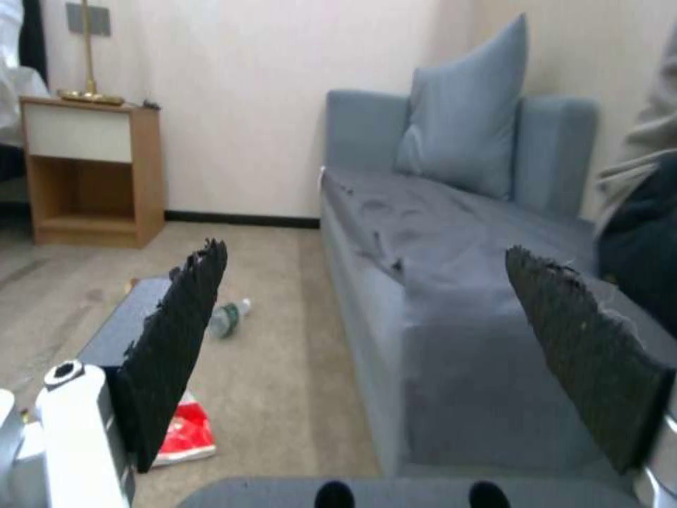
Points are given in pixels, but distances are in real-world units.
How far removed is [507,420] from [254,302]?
2.893 feet

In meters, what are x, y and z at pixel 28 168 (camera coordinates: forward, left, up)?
(1.351, 1.226, 0.262)

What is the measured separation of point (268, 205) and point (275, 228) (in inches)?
4.04

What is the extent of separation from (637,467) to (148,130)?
5.961ft

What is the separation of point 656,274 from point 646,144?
0.210 metres

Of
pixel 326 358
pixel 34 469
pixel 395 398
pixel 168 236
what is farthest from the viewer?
pixel 168 236

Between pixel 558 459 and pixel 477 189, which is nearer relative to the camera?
pixel 558 459

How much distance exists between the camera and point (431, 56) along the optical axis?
188.9 centimetres

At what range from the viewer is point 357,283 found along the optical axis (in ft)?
2.386

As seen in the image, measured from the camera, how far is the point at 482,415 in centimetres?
49.2

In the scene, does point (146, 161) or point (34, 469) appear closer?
point (34, 469)

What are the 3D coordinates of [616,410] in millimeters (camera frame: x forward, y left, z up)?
(81, -66, -28)

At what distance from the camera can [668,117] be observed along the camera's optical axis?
597 millimetres

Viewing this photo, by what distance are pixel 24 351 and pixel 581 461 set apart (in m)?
1.218

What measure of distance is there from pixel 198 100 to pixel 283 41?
49.7 cm

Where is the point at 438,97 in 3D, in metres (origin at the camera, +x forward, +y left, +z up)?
(1.505, -0.439, 0.526)

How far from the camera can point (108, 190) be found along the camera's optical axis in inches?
67.14

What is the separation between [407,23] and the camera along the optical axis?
1835 millimetres

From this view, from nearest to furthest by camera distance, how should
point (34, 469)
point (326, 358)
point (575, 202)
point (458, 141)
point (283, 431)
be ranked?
point (34, 469) < point (283, 431) < point (326, 358) < point (575, 202) < point (458, 141)

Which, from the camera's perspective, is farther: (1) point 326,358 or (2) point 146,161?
(2) point 146,161

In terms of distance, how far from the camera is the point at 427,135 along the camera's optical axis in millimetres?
1529

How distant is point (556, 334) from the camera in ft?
0.328

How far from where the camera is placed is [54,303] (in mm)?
1059
